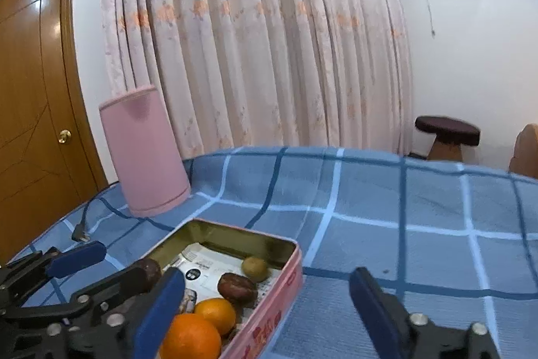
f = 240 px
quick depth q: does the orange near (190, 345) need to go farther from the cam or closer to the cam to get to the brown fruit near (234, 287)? farther
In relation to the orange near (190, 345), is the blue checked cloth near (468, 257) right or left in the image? right
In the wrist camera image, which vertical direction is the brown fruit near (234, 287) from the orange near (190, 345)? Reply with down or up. up
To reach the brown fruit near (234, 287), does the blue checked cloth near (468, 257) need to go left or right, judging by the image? left
